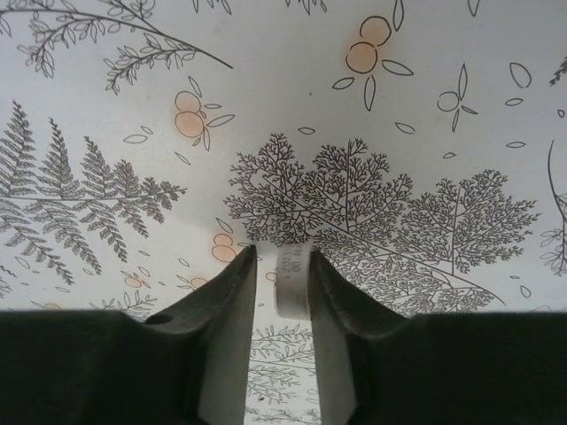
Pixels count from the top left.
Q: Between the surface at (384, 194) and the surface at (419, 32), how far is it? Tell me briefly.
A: approx 6 centimetres
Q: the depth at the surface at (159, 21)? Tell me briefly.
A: Roughly 10 centimetres from the viewpoint.
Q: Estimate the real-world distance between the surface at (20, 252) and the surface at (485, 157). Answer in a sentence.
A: I'd say 21 centimetres.
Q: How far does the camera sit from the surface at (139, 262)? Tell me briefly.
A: Roughly 16 centimetres.
